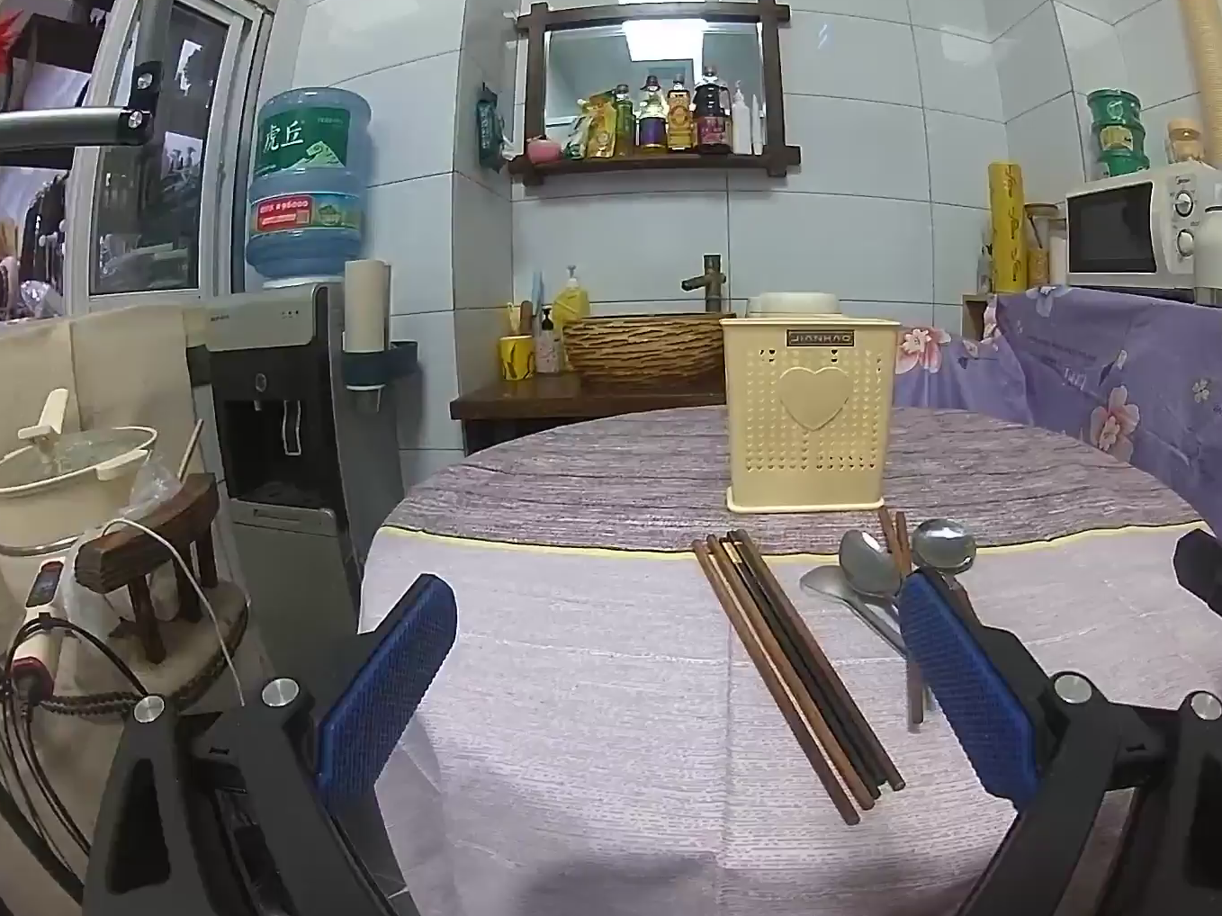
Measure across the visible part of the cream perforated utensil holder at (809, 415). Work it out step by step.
True size ~ 13.0 cm
Edge pixels: (728, 414), (889, 411)
Size in pixels = sqrt((889 - 728)**2 + (414 - 411)**2) = 161 px
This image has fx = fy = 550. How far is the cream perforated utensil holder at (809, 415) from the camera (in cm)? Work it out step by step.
Depth = focal length * true size / size in pixels = 550 * 13.0 / 161 = 44.4 cm
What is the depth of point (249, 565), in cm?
87.7
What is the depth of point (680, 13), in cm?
124.0
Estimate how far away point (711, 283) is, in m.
1.348
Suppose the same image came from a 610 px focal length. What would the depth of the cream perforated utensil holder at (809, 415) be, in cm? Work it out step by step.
Depth = focal length * true size / size in pixels = 610 * 13.0 / 161 = 49.3 cm
